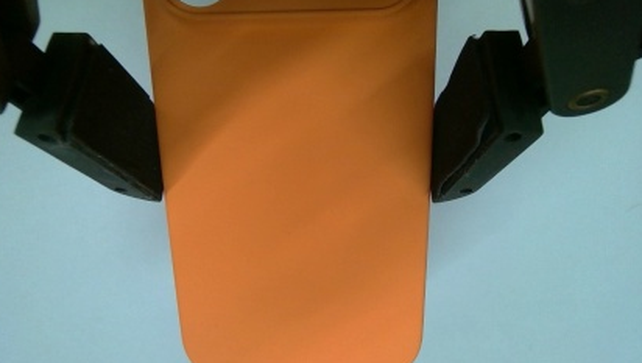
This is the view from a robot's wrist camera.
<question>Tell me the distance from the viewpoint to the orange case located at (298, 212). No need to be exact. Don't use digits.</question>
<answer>Nine centimetres.</answer>
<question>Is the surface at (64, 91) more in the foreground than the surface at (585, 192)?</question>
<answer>Yep.</answer>
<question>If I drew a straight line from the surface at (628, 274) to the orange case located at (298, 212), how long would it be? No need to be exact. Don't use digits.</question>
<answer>Twenty-two centimetres.</answer>
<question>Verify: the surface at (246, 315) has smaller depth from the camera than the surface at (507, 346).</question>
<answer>Yep.</answer>
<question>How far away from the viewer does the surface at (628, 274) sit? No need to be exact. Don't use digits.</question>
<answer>Twenty centimetres.</answer>
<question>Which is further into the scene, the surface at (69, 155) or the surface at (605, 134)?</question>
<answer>The surface at (605, 134).</answer>
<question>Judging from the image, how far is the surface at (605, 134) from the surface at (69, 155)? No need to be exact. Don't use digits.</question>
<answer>Twenty-three centimetres.</answer>
